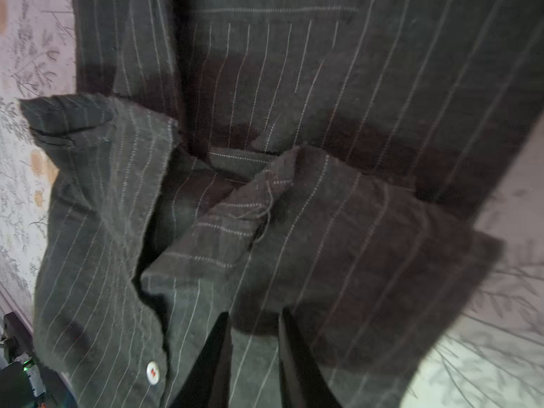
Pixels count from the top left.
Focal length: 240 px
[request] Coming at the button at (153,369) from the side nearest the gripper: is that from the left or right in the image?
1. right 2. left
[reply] 1.
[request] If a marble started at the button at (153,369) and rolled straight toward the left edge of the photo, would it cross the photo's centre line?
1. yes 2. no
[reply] 2.
